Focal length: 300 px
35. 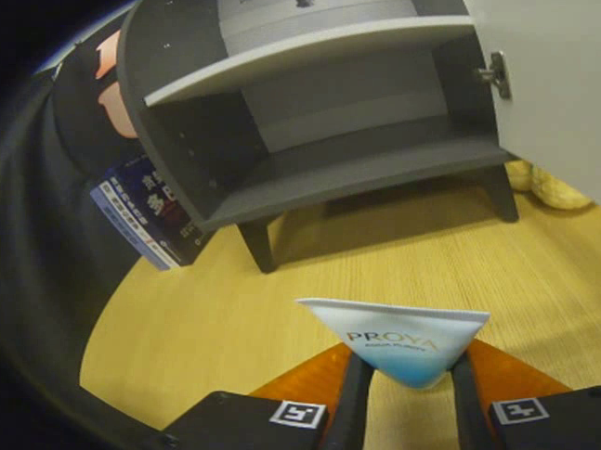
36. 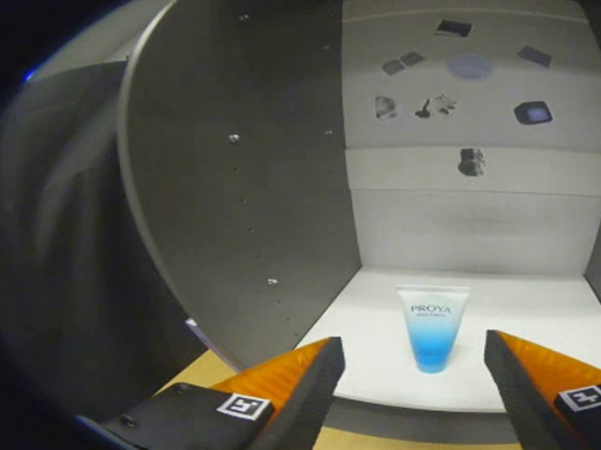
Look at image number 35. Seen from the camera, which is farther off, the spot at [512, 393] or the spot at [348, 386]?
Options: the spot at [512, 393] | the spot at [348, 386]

the spot at [348, 386]

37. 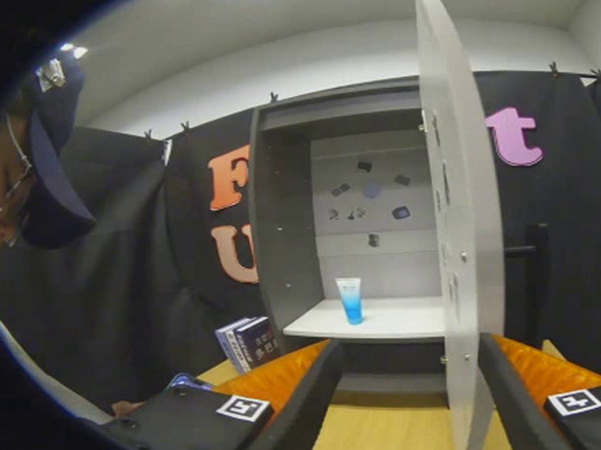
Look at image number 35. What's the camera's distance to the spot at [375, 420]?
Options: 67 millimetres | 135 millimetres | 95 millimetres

135 millimetres

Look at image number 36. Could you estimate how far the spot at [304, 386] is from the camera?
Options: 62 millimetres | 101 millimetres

101 millimetres

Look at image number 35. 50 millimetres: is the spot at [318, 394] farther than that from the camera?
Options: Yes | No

Yes

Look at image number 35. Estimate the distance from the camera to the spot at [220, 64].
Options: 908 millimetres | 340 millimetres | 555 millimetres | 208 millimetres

208 millimetres

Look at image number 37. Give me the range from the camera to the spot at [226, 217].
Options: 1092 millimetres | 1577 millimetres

1092 millimetres

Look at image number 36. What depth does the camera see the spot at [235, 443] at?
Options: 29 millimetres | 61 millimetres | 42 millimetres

61 millimetres

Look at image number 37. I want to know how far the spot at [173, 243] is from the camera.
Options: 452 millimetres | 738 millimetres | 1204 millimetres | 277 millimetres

1204 millimetres

